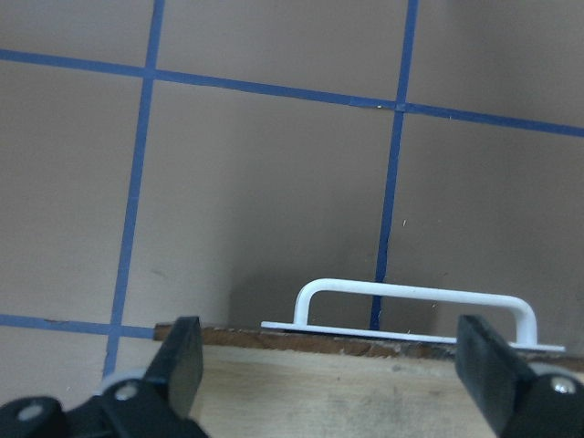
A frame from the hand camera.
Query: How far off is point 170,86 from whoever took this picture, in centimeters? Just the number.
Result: 40.5
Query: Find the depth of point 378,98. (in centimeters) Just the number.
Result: 42.2
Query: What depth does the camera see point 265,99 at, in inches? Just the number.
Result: 16.2
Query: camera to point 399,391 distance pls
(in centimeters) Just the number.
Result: 30.8
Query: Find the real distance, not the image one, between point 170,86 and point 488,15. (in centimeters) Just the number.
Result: 32.8
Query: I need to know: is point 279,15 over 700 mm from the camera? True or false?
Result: false
